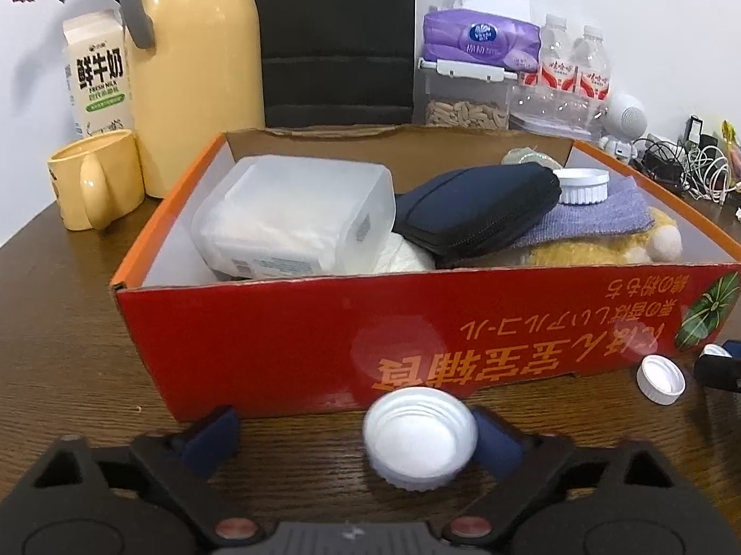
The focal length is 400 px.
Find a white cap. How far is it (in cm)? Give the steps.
Pixel: (421, 445)
Endpoints: (365, 449), (478, 427)
Size in the image = sqrt((478 - 365)^2 + (449 - 427)^2) = 115 px
Real size ≈ 4.1 cm
Distance = focal length * real size / size in the image = 400 * 4.1 / 115 = 14.3 cm
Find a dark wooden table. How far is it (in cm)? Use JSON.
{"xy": [36, 341], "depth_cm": 19.6}
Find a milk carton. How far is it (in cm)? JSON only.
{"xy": [99, 76], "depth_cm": 33.7}
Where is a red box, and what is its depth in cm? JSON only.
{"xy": [272, 341], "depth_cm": 13.0}
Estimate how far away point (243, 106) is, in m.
0.338
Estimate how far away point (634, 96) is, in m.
0.486
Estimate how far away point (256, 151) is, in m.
0.300
